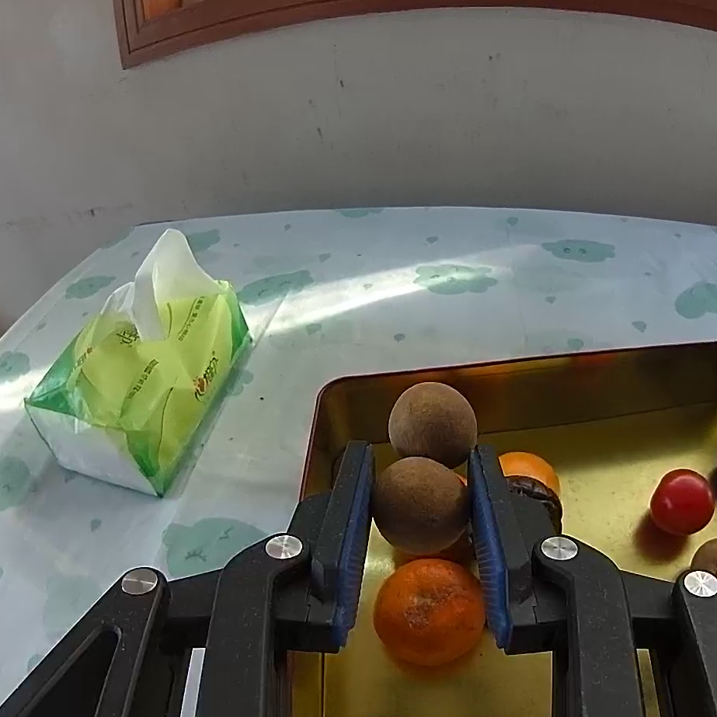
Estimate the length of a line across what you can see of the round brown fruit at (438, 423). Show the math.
Physical span: about 2.3 cm
Endpoints: (390, 413), (477, 432)
Span in pixels = sqrt((477 - 390)^2 + (432 - 413)^2) = 89 px
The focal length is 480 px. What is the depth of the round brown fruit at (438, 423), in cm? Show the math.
Distance = focal length * physical span / span in pixels = 480 * 2.3 / 89 = 12.4 cm
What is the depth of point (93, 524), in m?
0.200
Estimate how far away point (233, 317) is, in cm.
29.0
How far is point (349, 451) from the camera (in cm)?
11.4
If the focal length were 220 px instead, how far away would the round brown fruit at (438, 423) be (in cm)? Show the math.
Distance = focal length * physical span / span in pixels = 220 * 2.3 / 89 = 5.7 cm
